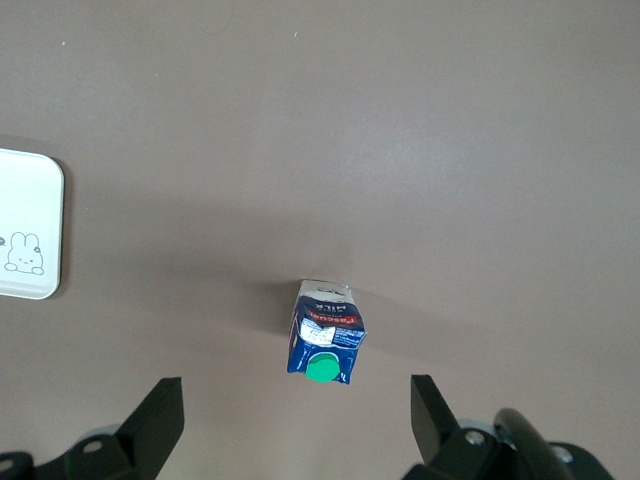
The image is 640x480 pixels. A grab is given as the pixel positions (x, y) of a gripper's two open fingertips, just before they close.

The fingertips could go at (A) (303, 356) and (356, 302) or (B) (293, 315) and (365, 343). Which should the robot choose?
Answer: B

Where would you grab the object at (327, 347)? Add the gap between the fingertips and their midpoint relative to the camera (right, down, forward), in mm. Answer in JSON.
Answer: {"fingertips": [[285, 338], [365, 354]], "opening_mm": 88, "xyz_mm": [3, 113, 416]}

